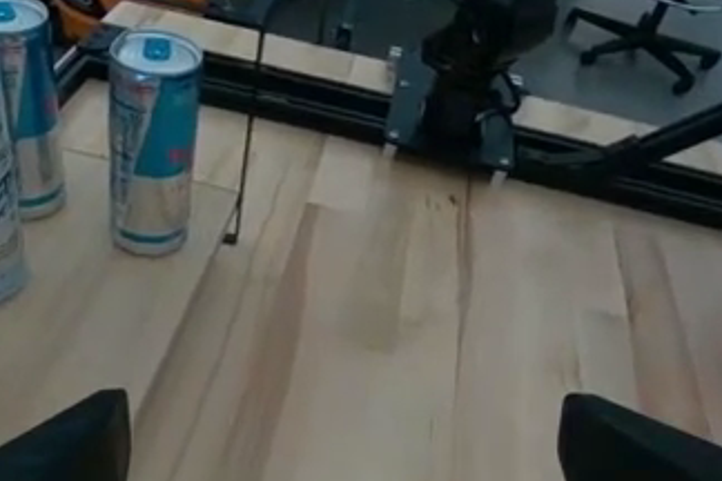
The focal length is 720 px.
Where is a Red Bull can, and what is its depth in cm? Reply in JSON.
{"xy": [157, 59], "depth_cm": 39.8}
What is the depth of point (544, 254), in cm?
62.9
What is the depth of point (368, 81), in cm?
78.9
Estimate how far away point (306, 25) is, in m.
2.92
